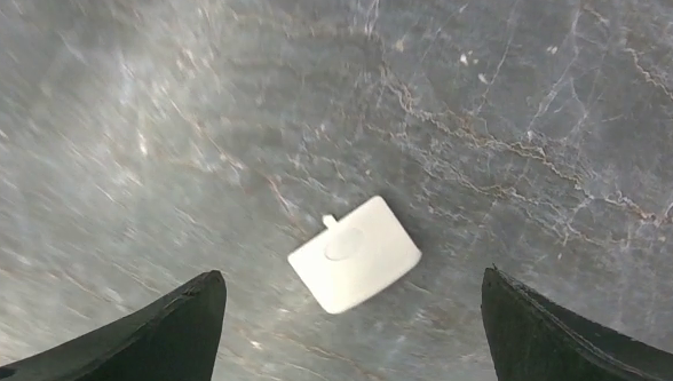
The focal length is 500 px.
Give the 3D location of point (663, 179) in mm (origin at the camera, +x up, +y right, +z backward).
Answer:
(5, 136, -200)

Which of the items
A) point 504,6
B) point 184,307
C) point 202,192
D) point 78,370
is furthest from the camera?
point 202,192

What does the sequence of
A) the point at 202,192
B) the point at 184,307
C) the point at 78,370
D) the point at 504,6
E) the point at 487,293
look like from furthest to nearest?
the point at 202,192
the point at 504,6
the point at 487,293
the point at 184,307
the point at 78,370

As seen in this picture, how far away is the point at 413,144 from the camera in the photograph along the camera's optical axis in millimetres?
204

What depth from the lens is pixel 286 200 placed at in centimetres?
21.3

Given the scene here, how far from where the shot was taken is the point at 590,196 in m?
0.203

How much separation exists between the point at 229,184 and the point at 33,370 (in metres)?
0.140

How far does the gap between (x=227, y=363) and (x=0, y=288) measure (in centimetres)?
11.0

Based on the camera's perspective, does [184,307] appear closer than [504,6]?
Yes

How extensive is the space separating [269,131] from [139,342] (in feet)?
0.419

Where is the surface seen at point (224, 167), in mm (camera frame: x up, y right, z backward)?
(9, -47, -212)

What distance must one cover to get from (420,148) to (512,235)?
55 millimetres

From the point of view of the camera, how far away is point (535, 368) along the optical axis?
0.332ft

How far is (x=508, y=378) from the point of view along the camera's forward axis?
119 millimetres

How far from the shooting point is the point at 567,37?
192mm

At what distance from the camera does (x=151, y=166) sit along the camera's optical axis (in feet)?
0.702

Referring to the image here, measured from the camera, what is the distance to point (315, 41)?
7.84 inches

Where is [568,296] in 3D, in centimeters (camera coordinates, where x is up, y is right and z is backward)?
(-4.7, 10.3, -21.2)

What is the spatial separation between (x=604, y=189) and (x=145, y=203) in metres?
0.196

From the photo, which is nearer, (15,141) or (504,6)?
(504,6)

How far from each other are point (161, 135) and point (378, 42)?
97 millimetres

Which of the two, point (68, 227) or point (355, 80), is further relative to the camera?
point (68, 227)

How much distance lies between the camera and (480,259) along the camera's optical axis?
212mm
